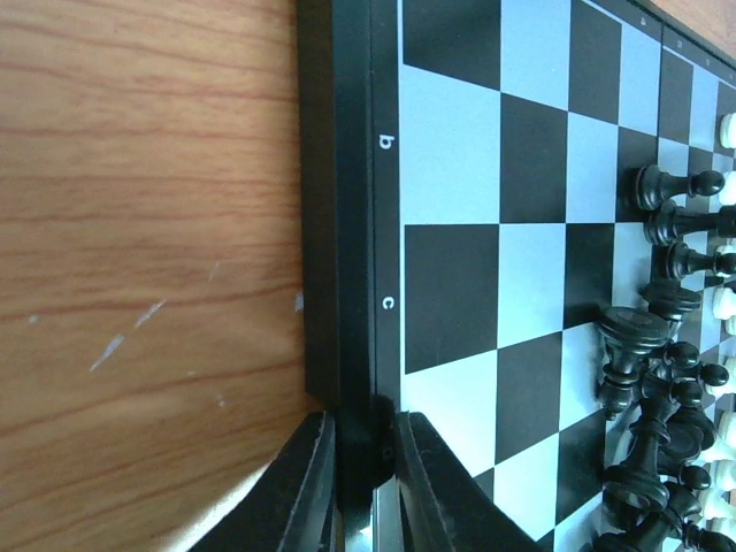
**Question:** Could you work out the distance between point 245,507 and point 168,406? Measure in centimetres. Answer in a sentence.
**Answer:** Measured point to point, point 245,507 and point 168,406 are 3.4 cm apart.

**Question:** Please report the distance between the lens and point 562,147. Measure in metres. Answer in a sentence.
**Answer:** Looking through the camera, point 562,147 is about 0.134 m away.

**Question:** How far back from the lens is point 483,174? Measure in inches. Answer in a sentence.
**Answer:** The camera is separated from point 483,174 by 4.5 in.

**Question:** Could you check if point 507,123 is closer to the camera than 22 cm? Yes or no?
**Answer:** yes

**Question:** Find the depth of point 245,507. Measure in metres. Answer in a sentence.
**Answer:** Measured from the camera, point 245,507 is 0.057 m away.

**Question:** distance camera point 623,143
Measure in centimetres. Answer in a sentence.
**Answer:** From where the picture was taken, point 623,143 is about 15.6 cm away.

